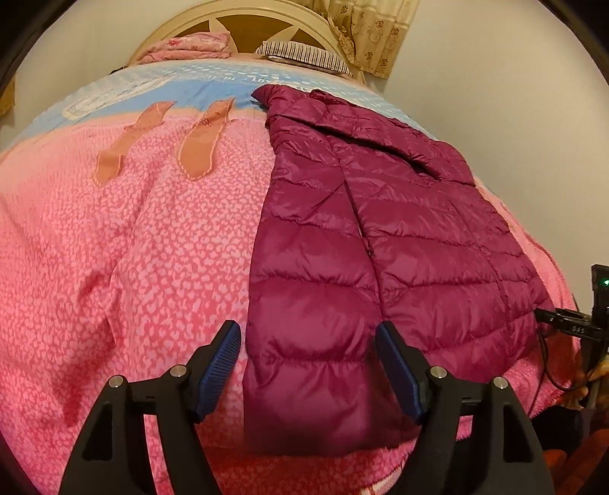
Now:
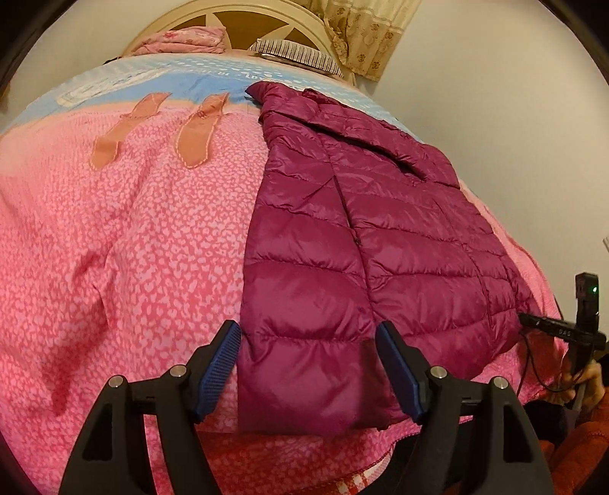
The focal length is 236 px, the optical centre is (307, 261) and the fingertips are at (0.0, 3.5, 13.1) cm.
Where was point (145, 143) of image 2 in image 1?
[148, 155]
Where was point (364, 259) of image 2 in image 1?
[377, 271]
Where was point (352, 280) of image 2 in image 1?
[363, 295]
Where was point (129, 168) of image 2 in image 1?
[132, 183]
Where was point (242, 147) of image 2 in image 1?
[247, 154]
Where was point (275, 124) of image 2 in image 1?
[281, 128]
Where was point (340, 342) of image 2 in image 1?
[350, 362]
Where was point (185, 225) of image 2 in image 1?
[188, 241]
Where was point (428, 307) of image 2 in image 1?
[444, 319]
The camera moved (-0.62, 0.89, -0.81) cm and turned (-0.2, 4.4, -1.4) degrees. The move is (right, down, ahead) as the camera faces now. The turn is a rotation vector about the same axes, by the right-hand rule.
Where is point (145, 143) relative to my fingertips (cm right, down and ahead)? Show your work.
In image 1: (148, 155)
Lens distortion: too large to triangulate
Depth by eye ~ 17.8 cm
Right of the camera ~ -16.8 cm
Down from the camera ~ -12.3 cm
Offset = (right, down, depth) - fingertips = (-16.8, -12.3, 17.8) - (0.0, 3.5, 13.1) = (-16.8, -15.8, 4.7) cm
Between the fingers? no
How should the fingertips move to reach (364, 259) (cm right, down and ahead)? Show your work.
In image 1: (377, 271)
Lens distortion: small
Corrected for the turn = (377, 271) rotated by (0.2, -4.4, 1.4) degrees = (357, 271)
Parallax in y = 271 - 259 = 12 px
Pixels from centre = 271 - 261 = 10 px
Depth = (focal length * move down - pixels from centre * move ahead) / parallax = (236 * 0.89 - 10 * (-0.81)) / 12 = (210.04 - (-8.1)) / 12 = 218.14 / 12 = 18.2 cm
Right of the camera = (x - centre x) * depth / focal length = (364 - 307) * 18.2 / 236 = 4.4 cm
Down from the camera = (y - centre y) * depth / focal length = (259 - 261) * 18.2 / 236 = -0.2 cm
Offset = (right, down, depth) - fingertips = (4.4, -0.2, 18.2) - (0.0, 3.5, 13.1) = (4.4, -3.7, 5.1) cm
Between the fingers? no
